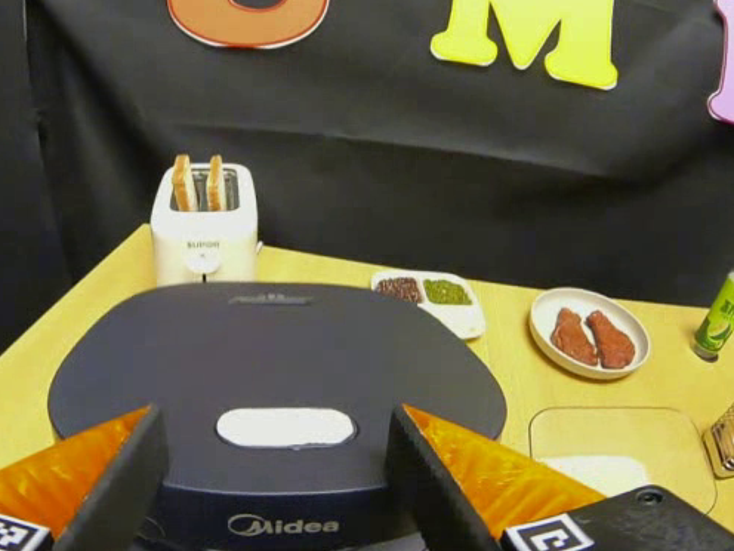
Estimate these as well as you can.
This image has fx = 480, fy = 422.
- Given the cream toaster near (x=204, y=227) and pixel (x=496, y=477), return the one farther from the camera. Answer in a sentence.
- As for the cream toaster near (x=204, y=227) and pixel (x=496, y=477), the farther away is the cream toaster near (x=204, y=227).
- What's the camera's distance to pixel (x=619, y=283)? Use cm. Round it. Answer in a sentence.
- Seen from the camera, pixel (x=619, y=283) lies at a depth of 83 centimetres.
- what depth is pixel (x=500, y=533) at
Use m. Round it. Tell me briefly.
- Along the camera's viewing axis, pixel (x=500, y=533) is 0.09 metres out.
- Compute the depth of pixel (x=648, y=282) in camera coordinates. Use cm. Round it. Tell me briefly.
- Pixel (x=648, y=282) sits 83 centimetres from the camera.
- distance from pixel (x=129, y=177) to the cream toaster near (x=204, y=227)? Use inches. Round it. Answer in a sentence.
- Measured point to point, pixel (x=129, y=177) and the cream toaster near (x=204, y=227) are 16 inches apart.
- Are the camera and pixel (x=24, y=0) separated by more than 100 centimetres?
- Nope
